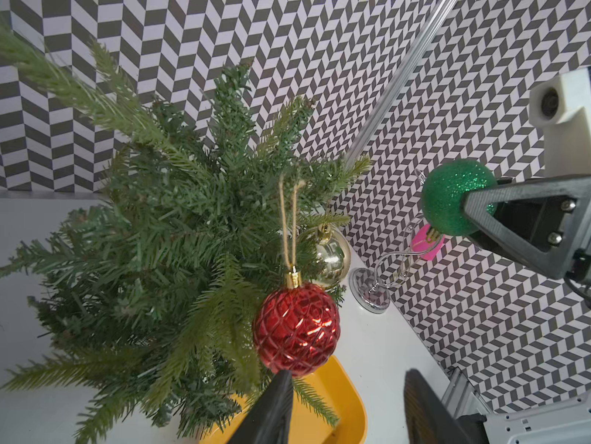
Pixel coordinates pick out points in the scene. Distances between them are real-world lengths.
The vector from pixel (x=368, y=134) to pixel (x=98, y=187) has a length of 69.7 centimeters.
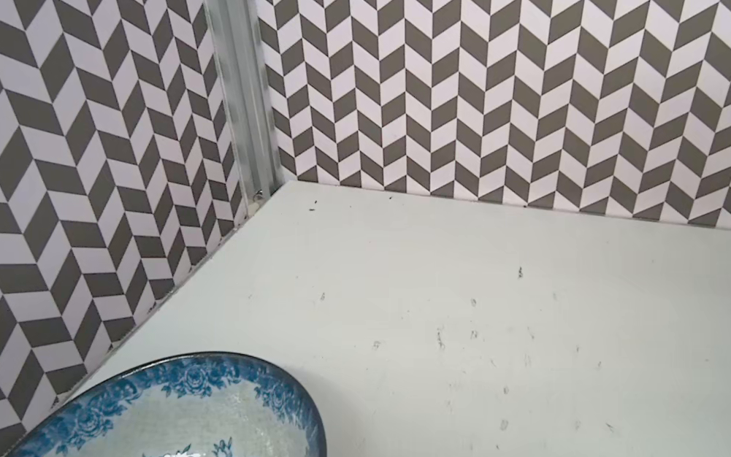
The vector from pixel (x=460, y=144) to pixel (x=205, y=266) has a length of 26.3 centimeters.
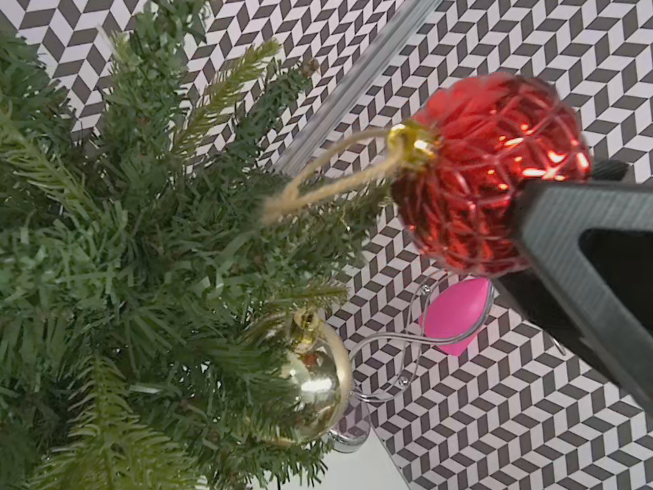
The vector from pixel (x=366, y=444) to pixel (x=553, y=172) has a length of 68.1 centimeters.
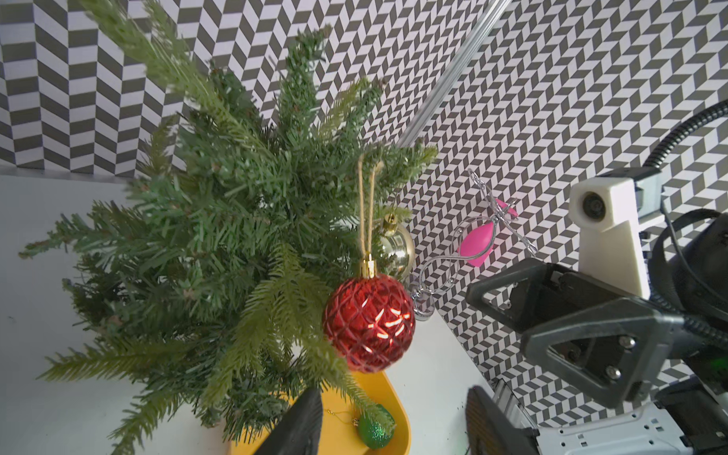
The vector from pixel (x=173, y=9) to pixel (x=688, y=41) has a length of 87.3 centimeters.
